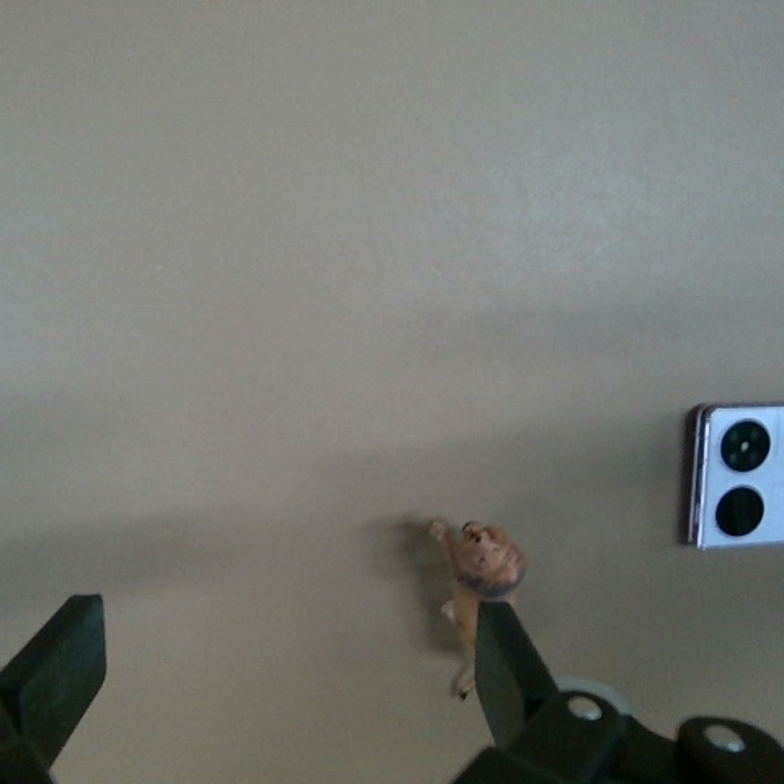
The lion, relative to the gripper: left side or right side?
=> Right
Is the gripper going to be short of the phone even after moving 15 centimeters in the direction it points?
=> Yes
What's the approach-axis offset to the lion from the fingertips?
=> 13.3 centimeters
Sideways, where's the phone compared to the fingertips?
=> 25.6 centimeters to the right
